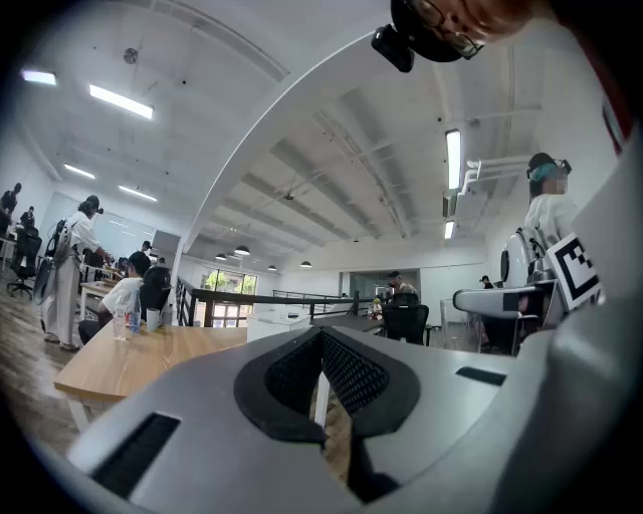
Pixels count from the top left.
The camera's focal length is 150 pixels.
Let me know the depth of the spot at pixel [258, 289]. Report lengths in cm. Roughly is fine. 710 centimetres or so.
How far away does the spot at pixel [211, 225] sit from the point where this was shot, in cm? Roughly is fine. About 558 centimetres from the camera.
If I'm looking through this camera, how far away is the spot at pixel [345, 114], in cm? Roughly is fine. 171 centimetres, roughly.
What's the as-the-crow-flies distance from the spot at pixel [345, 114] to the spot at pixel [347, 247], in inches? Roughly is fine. ~218 inches
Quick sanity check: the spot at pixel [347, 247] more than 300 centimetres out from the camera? Yes
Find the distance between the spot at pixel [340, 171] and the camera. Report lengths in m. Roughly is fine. Around 3.07 metres.
